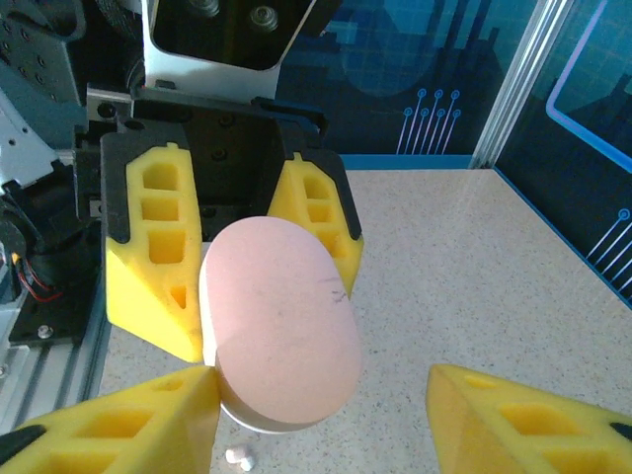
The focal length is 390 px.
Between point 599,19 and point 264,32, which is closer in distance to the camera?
point 264,32

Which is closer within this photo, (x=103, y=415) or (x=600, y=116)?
(x=103, y=415)

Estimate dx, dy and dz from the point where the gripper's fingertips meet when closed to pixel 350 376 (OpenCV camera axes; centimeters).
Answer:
(0.7, 0.0, 0.6)

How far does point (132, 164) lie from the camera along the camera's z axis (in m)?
0.11

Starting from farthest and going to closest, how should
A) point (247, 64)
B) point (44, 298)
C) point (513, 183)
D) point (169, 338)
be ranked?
point (513, 183)
point (44, 298)
point (247, 64)
point (169, 338)

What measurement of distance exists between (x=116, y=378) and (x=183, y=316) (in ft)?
1.17

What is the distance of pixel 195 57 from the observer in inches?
4.73

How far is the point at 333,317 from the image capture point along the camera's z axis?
10.3cm

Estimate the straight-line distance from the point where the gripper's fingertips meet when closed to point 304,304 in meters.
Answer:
0.02

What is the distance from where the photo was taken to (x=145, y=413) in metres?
0.07

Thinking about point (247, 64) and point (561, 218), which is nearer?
point (247, 64)

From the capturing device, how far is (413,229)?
2.094 ft

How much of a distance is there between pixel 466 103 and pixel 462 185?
0.18 meters

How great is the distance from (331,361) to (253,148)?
95 millimetres

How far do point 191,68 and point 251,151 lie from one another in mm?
37

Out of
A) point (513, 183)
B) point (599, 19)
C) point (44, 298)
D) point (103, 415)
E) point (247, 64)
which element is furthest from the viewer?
point (513, 183)

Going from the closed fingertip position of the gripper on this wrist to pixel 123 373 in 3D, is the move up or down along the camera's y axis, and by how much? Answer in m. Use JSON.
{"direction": "down", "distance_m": 0.103}

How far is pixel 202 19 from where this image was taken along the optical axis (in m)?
0.11

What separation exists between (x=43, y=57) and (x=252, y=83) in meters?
0.14

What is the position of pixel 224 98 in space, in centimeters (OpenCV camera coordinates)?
(-3.8, -5.9, 15.9)

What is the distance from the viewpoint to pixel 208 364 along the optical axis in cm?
9.7

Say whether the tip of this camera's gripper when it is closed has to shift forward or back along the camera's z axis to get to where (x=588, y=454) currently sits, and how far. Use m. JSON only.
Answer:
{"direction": "back", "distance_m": 0.036}

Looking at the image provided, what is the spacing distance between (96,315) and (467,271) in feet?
1.65

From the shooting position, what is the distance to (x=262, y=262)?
106mm

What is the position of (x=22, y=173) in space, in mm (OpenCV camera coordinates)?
(-277, -64, 359)

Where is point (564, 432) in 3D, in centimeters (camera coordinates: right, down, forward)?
(4.2, 3.2, 6.5)

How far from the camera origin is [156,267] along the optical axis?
10.4cm
